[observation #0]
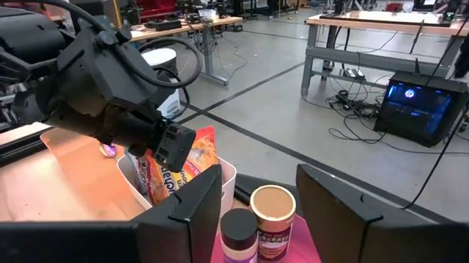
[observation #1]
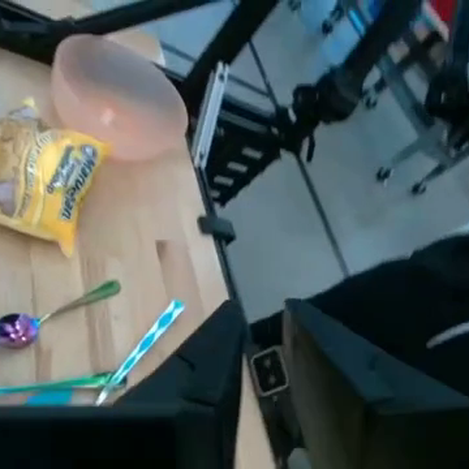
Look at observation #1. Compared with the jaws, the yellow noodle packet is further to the left in the image.
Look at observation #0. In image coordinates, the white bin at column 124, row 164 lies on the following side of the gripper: left.
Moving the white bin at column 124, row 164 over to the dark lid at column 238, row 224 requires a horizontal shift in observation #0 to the right.
